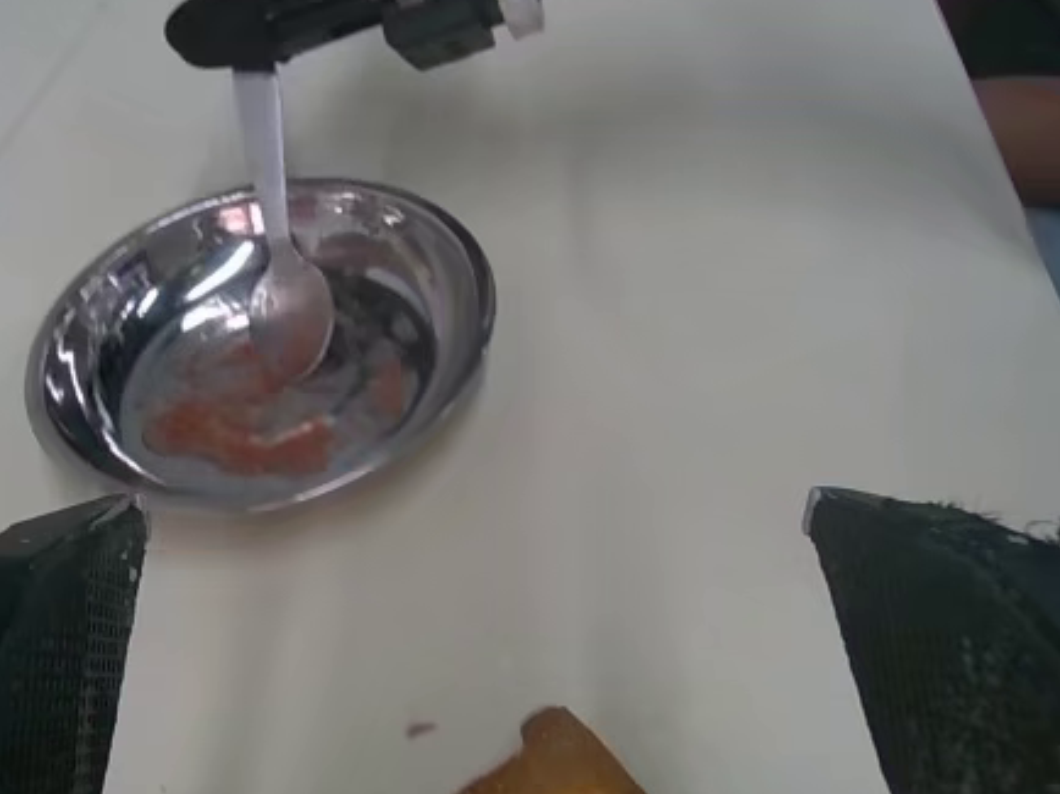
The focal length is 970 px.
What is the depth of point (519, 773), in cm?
19.0
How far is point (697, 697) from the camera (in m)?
0.212
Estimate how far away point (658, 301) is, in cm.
29.6
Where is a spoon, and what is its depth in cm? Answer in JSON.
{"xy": [289, 304], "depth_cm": 31.5}
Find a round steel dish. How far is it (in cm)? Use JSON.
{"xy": [147, 389], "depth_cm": 30.1}
